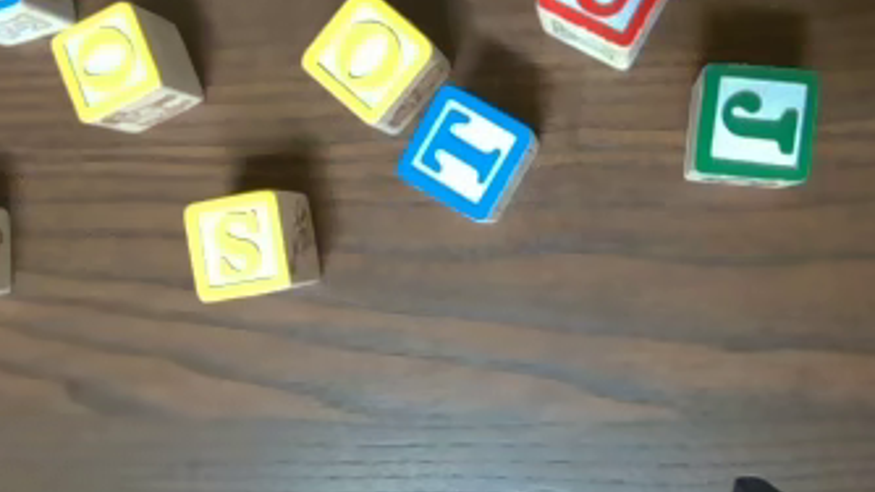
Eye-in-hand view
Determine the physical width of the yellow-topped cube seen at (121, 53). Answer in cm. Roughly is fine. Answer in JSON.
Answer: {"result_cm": 4}
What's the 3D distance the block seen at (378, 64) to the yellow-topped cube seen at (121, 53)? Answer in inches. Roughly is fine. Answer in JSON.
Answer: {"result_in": 3}
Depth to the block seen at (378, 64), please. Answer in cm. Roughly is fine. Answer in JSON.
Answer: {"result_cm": 25}
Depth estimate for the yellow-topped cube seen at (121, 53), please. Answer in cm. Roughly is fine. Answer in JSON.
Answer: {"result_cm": 26}
